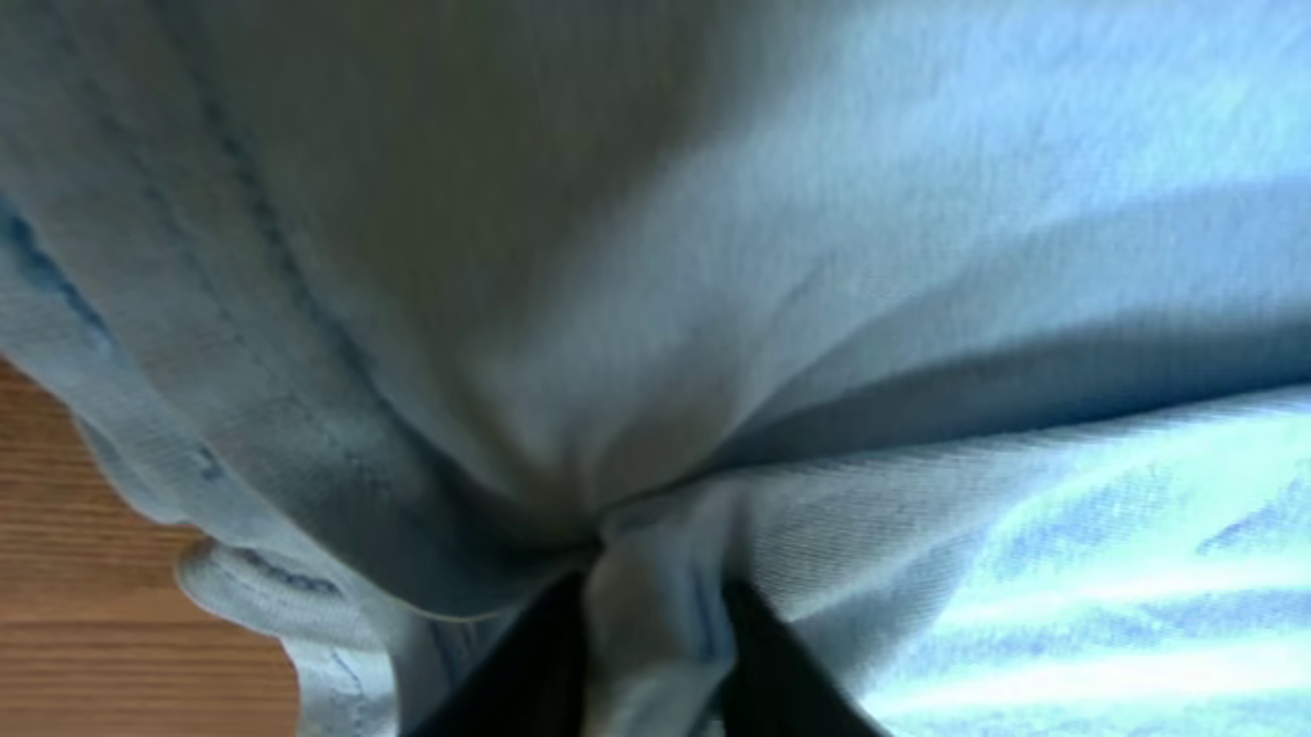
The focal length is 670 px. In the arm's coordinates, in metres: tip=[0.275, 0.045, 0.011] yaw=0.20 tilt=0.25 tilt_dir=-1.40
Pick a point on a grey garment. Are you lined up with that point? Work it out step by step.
Grey garment: at (699, 283)
Where the gripper would land: (651, 605)
Error right in the picture: about 0.005 m
Error up in the picture: about 0.041 m
Picture right, in the arm's axes = (cos(yaw), sin(yaw)) = (cos(0.20), sin(0.20)) = (0.980, 0.199)
Picture up, in the arm's axes = (-sin(yaw), cos(yaw)) = (-0.199, 0.980)
Move = error right * picture right + error up * picture up = 0.005 * (0.980, 0.199) + 0.041 * (-0.199, 0.980) = (-0.003, 0.041) m
Goal = tip + move = (0.275, 0.045) + (-0.003, 0.041) = (0.272, 0.086) m
Distance to move = sqrt((-0.003)^2 + 0.041^2) = 0.041 m
Lined up (within 0.02 m)? 0.041 >= 0.02, so no
